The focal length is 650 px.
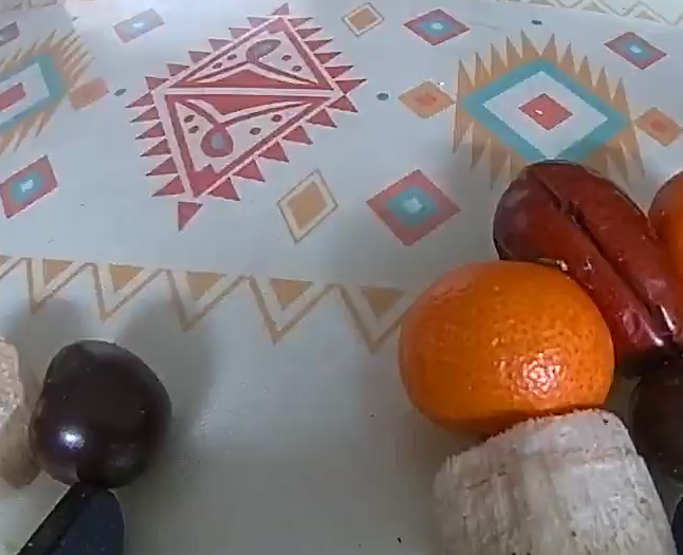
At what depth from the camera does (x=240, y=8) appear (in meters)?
0.23

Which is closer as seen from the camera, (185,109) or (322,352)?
(322,352)

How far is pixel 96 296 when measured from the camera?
0.15 m

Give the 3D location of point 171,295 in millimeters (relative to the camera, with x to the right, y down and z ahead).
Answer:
(-40, 4, 148)

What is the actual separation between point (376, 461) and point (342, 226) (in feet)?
0.20

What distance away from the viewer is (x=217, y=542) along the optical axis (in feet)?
0.37

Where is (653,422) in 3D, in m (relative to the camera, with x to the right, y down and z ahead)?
(0.053, 0.025, 0.099)

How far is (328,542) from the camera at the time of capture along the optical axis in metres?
0.11

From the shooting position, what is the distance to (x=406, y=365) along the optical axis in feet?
0.34

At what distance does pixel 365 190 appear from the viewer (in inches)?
6.47

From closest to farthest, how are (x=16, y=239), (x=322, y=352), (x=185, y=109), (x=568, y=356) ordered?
(x=568, y=356) < (x=322, y=352) < (x=16, y=239) < (x=185, y=109)

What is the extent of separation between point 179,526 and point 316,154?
0.10 meters

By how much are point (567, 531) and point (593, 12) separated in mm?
207

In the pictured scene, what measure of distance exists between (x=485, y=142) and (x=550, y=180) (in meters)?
0.06

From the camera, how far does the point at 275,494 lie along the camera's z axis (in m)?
0.12

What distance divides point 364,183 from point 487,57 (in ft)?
0.24

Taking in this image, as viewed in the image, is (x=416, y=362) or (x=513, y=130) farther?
(x=513, y=130)

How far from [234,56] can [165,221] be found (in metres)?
0.08

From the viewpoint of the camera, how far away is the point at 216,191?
16.8cm

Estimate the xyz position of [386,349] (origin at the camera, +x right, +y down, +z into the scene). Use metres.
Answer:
(0.009, 0.015, 0.135)

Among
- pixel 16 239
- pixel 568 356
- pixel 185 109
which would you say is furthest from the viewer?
pixel 185 109

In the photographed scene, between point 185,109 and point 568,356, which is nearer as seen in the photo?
point 568,356

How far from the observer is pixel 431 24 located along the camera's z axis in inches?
8.47
